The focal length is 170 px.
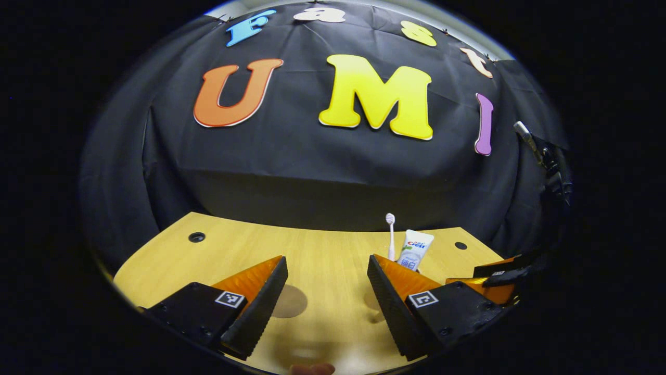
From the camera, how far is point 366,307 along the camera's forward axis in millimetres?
234

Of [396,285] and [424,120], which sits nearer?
[396,285]

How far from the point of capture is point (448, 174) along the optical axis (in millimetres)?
508

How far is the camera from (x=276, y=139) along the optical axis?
43.4cm

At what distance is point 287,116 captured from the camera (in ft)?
1.381

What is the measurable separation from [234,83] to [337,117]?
0.373 meters

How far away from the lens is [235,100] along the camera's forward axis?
14.89 inches

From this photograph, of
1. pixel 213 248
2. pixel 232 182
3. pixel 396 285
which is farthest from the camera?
pixel 232 182

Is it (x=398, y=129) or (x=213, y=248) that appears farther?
(x=398, y=129)

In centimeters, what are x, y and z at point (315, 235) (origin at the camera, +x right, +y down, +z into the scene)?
(-5.3, 15.4, 49.8)

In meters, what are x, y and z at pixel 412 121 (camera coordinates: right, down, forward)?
(0.257, -0.252, 0.444)

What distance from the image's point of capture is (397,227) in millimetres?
573

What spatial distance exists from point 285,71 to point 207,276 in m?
0.653

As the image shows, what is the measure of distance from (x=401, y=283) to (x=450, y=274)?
403mm

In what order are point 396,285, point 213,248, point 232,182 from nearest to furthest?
point 396,285, point 213,248, point 232,182

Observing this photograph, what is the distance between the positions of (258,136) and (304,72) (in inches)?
10.79

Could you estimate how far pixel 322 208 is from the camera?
20.11 inches

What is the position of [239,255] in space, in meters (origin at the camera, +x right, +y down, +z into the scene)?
(-0.225, 0.176, 0.331)

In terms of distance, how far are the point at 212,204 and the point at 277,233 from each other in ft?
0.859

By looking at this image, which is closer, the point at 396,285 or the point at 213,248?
the point at 396,285

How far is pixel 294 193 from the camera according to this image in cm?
48.5

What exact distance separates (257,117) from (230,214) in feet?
1.185

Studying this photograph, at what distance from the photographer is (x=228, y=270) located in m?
0.273
